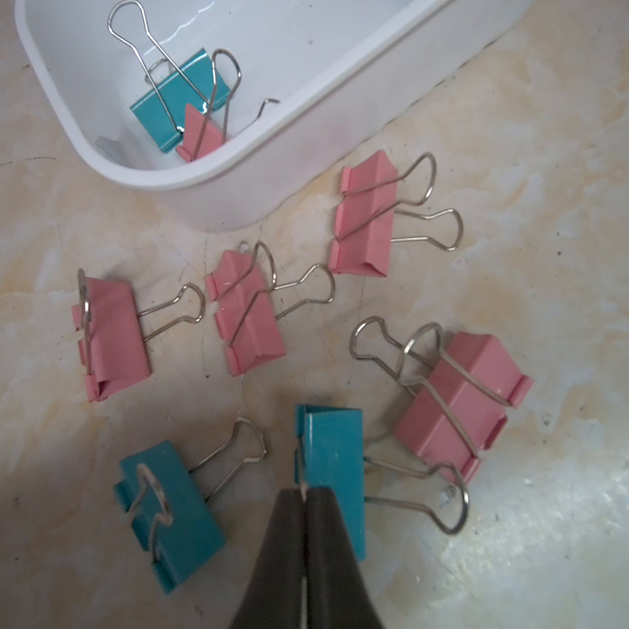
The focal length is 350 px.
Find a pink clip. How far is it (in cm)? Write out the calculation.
Pixel: (451, 424)
Edge pixels: (394, 433), (459, 333)
Size in pixels = √((459 - 394)² + (433 - 333)²) = 119 px
Real size ≈ 4.7 cm
Depth = focal length · real size / size in pixels = 350 · 4.7 / 119 = 13.8 cm
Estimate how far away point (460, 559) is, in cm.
13.9
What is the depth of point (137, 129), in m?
0.206
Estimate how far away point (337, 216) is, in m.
0.174
